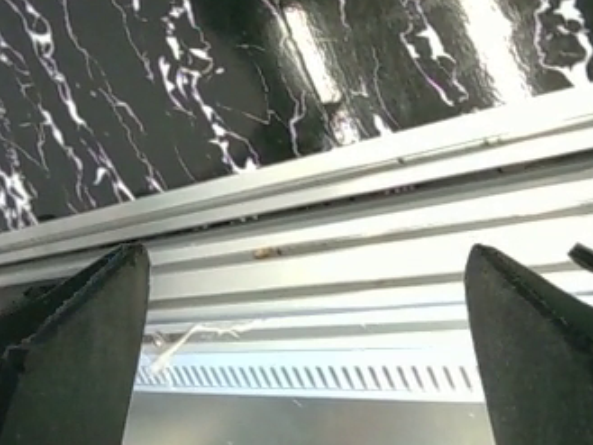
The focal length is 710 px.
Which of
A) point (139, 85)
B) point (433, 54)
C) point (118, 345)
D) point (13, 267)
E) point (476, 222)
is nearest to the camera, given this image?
point (118, 345)

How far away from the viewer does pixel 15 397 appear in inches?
3.37

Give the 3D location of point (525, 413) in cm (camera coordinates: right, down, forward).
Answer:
(3.6, 3.0, 11.2)

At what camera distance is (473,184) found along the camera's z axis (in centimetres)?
36.5

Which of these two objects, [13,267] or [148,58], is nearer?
[148,58]

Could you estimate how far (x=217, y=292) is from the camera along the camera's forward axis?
519mm

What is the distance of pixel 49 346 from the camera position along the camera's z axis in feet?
0.32

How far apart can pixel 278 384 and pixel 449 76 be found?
0.28m

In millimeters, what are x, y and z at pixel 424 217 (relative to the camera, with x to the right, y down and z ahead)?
(70, -3, 386)

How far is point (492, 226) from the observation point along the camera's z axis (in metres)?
0.36

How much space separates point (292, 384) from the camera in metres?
0.52

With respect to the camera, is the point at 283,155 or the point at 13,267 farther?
the point at 13,267

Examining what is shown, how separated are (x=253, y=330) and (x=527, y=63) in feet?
0.93

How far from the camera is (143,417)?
66.5 centimetres

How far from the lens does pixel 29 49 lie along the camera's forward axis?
0.51 meters

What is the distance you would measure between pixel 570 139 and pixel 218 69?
204mm

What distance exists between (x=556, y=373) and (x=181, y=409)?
0.56 metres

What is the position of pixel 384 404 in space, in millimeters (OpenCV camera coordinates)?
(59, 120, 475)

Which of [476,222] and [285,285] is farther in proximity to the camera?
[285,285]

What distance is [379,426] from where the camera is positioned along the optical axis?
488 millimetres

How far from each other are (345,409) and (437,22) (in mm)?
284

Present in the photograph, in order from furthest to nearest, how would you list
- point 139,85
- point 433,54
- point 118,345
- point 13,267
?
point 13,267, point 139,85, point 433,54, point 118,345

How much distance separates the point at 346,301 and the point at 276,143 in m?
0.11
